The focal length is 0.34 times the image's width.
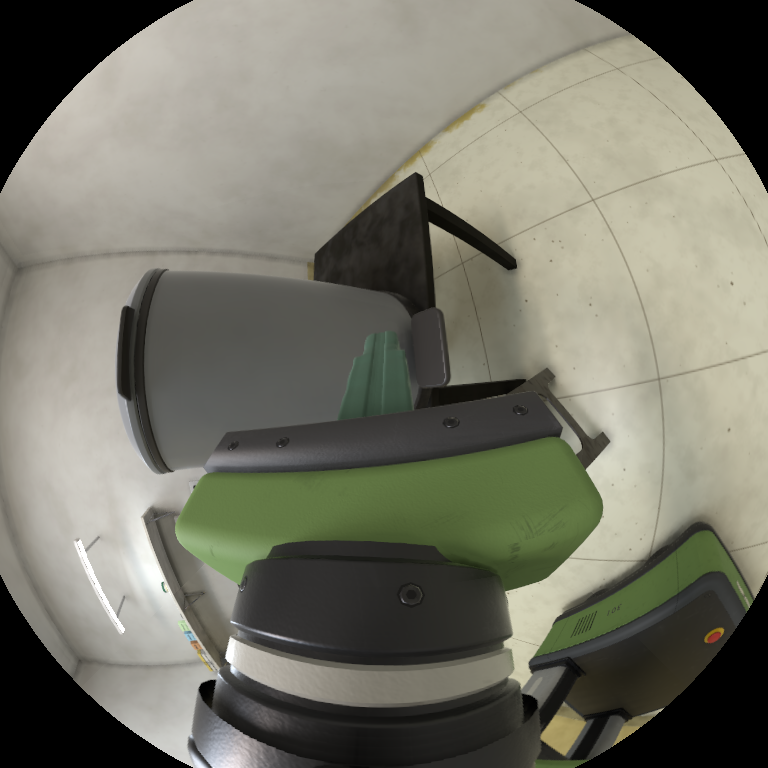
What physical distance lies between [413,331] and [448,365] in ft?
0.220

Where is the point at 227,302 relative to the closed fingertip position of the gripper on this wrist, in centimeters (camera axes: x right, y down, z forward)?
(-14.5, -5.0, 1.7)

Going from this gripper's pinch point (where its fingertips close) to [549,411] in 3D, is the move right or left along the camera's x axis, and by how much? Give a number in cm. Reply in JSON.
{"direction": "right", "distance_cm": 4.7}

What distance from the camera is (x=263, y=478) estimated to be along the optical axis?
6.1 cm

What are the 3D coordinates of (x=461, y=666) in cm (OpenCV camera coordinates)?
(1.1, 4.0, 1.9)

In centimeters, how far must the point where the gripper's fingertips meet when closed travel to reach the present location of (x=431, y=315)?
13.7

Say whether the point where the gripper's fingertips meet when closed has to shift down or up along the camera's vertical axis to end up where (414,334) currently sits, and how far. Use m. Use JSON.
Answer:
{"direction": "up", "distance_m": 0.036}

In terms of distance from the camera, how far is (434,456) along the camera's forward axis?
0.061m

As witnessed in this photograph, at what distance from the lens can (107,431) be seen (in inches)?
31.03

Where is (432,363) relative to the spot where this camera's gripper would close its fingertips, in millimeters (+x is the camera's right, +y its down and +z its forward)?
(57, 2, 116)

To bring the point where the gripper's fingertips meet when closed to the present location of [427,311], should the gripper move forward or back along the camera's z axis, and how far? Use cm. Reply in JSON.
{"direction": "forward", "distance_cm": 11.6}

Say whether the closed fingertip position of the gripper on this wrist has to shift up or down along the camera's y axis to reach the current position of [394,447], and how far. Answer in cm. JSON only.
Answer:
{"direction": "down", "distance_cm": 4.2}

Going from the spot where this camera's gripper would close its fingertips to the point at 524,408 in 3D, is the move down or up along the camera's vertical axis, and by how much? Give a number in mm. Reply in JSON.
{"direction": "down", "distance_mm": 33}

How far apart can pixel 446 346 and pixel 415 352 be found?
4.6cm

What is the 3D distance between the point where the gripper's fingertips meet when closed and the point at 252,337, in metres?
0.121

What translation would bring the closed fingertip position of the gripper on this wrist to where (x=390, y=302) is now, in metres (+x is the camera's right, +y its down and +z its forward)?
(0.009, -0.087, 0.161)

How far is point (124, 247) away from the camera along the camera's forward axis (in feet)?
2.804

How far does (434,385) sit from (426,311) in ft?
0.294

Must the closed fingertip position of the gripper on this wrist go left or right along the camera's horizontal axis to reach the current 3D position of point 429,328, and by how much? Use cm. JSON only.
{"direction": "right", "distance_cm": 5.4}

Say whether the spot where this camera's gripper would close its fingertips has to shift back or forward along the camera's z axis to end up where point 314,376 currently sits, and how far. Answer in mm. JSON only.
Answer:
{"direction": "forward", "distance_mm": 63}
